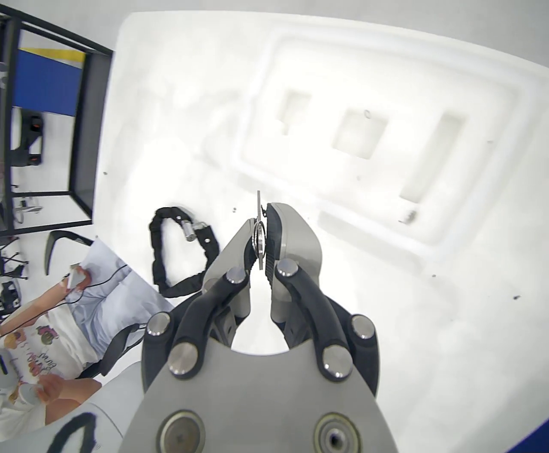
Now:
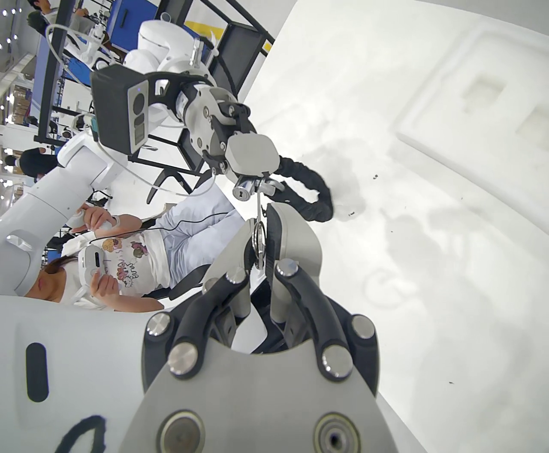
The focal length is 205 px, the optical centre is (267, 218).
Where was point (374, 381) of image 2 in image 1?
on the gripper
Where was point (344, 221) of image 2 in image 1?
hidden
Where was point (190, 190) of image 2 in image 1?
[91, 242]
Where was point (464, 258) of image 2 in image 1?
[328, 275]
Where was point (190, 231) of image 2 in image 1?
[101, 292]
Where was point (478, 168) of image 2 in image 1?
[307, 191]
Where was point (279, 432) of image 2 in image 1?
on the gripper
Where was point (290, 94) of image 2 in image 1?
[138, 132]
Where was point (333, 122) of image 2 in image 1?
[183, 157]
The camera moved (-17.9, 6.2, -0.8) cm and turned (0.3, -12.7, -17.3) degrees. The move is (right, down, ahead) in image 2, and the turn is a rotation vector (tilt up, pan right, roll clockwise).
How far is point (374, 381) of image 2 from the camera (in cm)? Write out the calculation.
Match in image 1: it moves with the camera, so can't triangulate
Estimated depth ≈ 5.8 cm
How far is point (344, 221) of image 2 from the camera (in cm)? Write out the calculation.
Match in image 1: hidden, so can't triangulate
Estimated depth ≈ 42.4 cm
